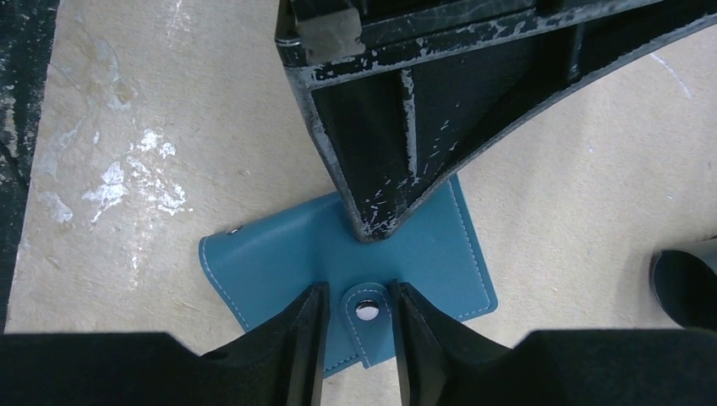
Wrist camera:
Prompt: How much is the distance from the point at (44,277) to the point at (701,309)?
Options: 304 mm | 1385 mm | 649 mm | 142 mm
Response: 304 mm

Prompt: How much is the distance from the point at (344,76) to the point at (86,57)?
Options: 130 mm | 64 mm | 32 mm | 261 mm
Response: 130 mm

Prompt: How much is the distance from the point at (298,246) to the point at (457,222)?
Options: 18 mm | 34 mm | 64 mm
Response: 64 mm

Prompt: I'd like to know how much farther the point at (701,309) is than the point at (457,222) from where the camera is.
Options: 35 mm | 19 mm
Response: 35 mm

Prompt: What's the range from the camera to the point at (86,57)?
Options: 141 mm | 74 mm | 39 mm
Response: 141 mm

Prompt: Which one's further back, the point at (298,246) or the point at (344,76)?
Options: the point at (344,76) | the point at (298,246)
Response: the point at (298,246)

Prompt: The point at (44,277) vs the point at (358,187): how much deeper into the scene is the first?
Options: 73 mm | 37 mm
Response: 37 mm

